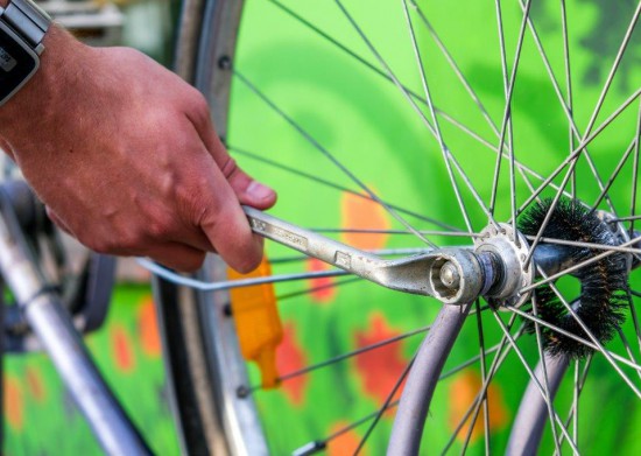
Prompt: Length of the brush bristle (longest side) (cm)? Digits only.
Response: 7.0

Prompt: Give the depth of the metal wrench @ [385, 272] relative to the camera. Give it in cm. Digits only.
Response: 69.3

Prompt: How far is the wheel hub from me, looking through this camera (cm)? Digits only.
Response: 69.4

